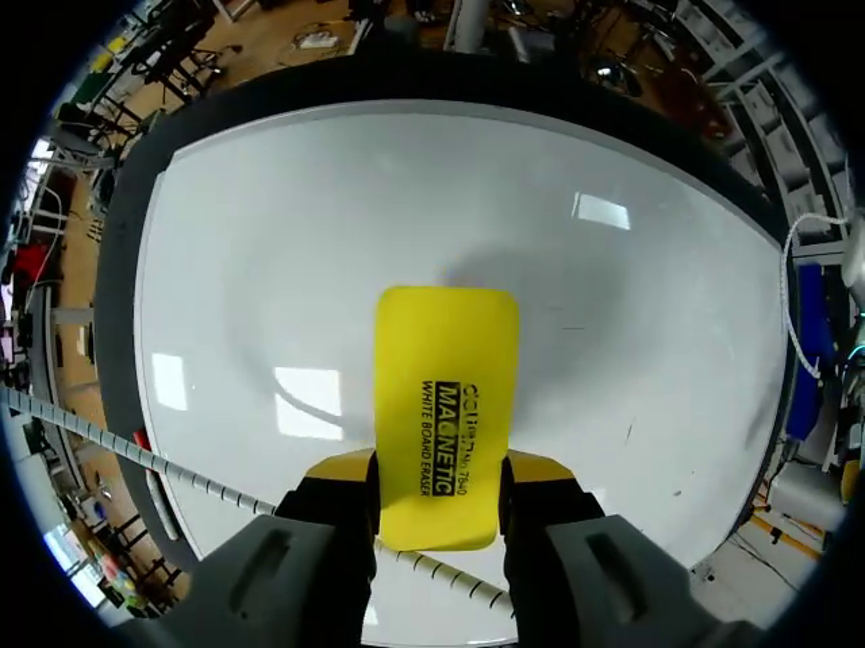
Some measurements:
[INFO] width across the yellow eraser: 1.8 inches
